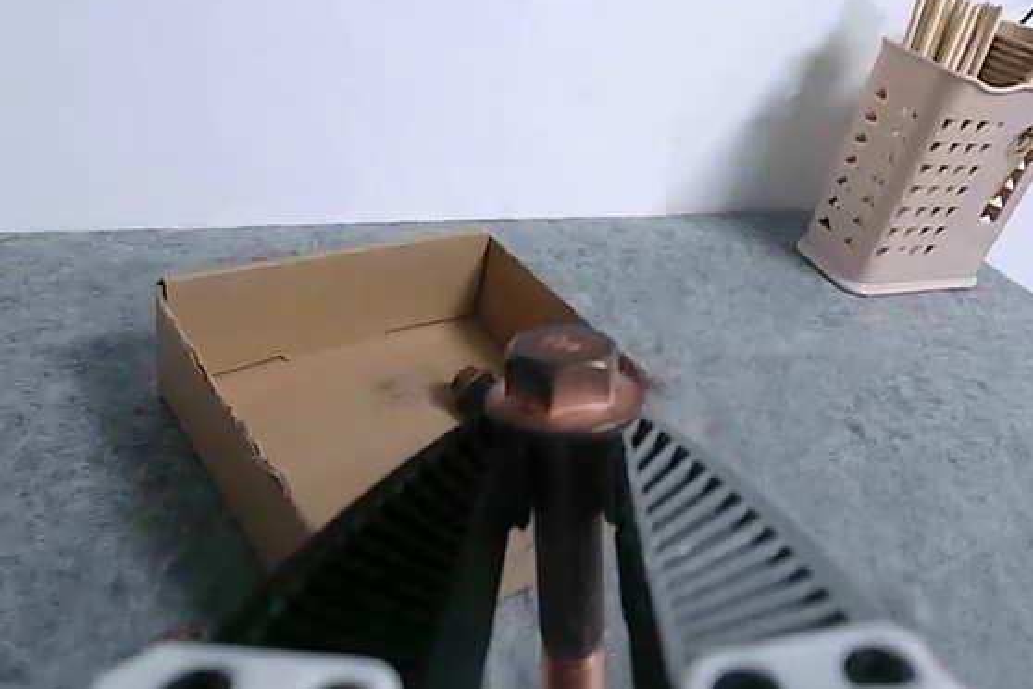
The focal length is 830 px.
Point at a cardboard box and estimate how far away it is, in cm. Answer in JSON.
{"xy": [306, 369], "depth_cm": 35.9}
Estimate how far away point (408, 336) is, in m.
0.396
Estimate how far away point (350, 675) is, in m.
0.072
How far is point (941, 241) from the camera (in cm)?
58.1
